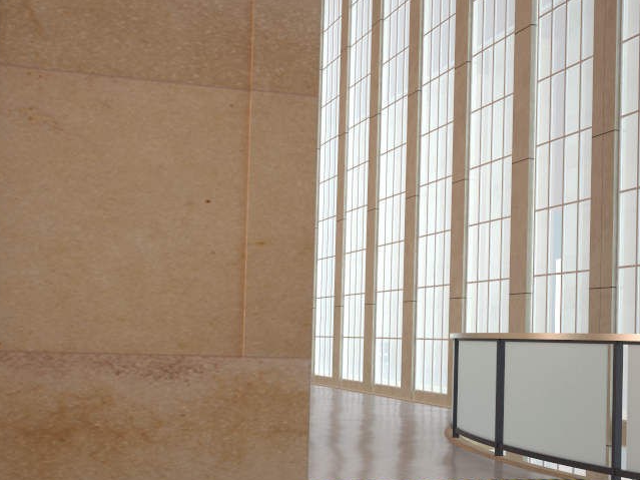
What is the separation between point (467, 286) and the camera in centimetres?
2648

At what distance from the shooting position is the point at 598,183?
2096 cm

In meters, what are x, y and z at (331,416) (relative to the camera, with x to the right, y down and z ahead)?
(0.23, 3.68, 18.35)

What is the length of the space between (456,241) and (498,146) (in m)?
3.17

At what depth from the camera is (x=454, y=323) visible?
26.8m

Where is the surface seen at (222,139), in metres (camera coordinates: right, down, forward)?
(-0.75, -0.77, 6.87)

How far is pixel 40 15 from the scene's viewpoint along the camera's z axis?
21.3 ft

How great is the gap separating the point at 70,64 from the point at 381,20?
28.4 metres

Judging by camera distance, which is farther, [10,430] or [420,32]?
[420,32]

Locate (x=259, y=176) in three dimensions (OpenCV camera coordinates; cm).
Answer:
(-47, -49, 691)

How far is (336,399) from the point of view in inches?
931

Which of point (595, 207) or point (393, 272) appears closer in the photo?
point (595, 207)

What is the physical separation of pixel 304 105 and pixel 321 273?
103 ft

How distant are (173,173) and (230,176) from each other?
45 cm

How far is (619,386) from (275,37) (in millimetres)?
6086

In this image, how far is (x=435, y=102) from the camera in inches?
1156

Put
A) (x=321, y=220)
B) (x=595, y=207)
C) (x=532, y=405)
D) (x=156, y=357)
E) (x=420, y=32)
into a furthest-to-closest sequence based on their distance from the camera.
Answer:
1. (x=321, y=220)
2. (x=420, y=32)
3. (x=595, y=207)
4. (x=532, y=405)
5. (x=156, y=357)

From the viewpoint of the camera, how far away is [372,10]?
113 ft

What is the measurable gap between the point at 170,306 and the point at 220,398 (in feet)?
2.62

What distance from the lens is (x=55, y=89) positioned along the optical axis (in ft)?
21.2

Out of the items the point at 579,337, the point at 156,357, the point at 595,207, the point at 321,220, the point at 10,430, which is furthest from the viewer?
the point at 321,220

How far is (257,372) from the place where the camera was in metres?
6.76
